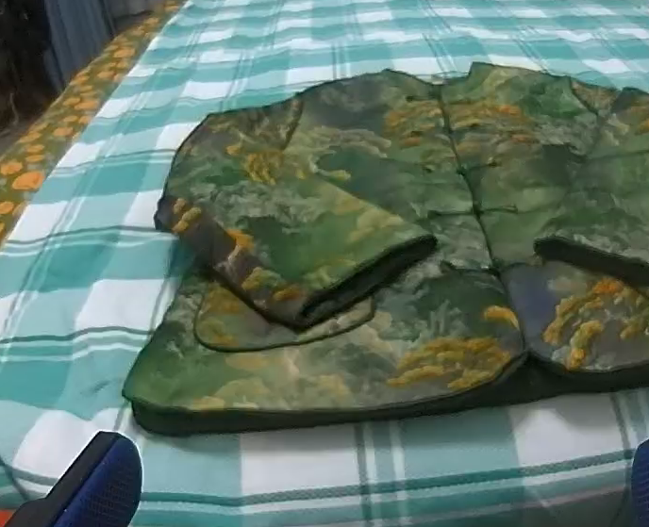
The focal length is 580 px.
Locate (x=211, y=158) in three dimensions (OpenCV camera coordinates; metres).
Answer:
(-0.114, -0.104, 0.570)

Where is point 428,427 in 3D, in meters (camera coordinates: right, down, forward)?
(0.065, 0.104, 0.353)

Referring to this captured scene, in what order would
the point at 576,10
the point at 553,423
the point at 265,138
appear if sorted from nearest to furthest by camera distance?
the point at 553,423, the point at 265,138, the point at 576,10

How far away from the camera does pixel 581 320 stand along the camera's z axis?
0.378 m

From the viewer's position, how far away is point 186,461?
35.4 centimetres

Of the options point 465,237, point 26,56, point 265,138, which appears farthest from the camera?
point 26,56

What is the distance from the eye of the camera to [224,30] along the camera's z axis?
1.226 meters

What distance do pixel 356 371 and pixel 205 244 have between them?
0.588 feet

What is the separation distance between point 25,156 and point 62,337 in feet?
1.511

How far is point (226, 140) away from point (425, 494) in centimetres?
42.5

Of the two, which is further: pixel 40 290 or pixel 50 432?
pixel 40 290

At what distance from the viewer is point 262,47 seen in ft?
3.536

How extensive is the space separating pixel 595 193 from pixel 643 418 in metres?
0.226

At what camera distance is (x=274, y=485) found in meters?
0.337

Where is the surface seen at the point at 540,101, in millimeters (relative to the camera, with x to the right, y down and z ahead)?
(276, -213, 699)

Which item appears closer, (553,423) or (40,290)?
(553,423)

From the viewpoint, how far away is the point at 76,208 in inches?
25.76

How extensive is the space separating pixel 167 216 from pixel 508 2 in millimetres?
1129

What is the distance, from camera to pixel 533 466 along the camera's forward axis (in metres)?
0.331

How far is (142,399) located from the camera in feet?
1.214

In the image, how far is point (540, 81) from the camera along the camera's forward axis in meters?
0.744

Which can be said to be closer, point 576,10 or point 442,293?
point 442,293

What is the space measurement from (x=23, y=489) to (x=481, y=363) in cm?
32.5
